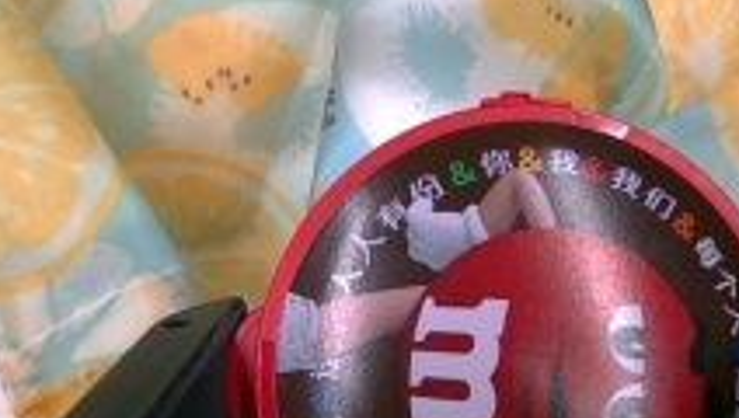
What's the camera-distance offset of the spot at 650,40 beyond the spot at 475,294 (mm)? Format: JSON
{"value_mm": 80}

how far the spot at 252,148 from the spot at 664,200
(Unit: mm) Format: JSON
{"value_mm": 97}

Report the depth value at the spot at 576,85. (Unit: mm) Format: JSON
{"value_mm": 165}

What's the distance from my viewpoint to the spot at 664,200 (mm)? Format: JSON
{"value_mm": 83}

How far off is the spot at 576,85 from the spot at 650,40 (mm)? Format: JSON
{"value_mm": 18}

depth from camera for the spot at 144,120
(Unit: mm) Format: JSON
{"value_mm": 158}

